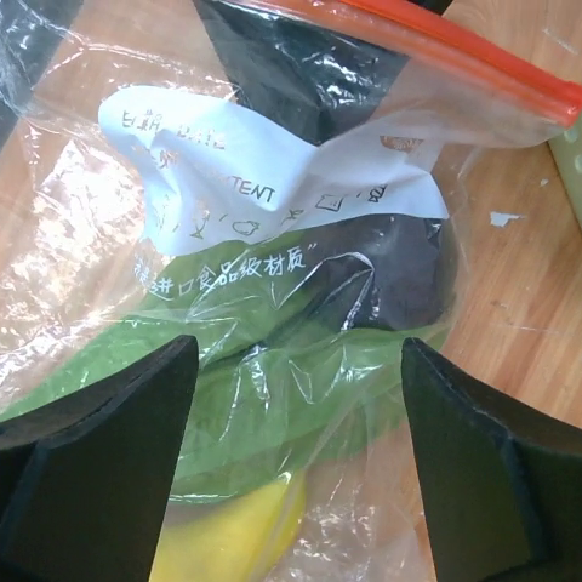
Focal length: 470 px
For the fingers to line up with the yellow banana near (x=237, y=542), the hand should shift 1 inch left.
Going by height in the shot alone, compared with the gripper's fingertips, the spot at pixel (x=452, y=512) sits lower.
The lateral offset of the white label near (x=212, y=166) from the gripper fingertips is 1 inch left.
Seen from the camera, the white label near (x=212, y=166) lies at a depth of 6 inches.
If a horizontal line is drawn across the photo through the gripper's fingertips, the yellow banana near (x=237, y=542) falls below it.
